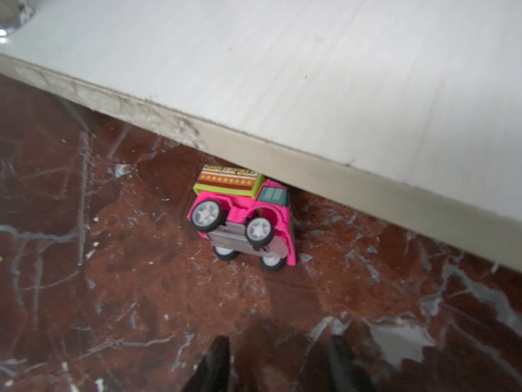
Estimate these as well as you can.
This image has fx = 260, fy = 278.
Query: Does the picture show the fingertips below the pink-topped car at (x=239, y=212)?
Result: Yes.
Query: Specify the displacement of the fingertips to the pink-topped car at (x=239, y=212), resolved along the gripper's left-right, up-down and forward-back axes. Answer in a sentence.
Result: 12 millimetres to the left, 38 millimetres up and 26 millimetres forward to get there.
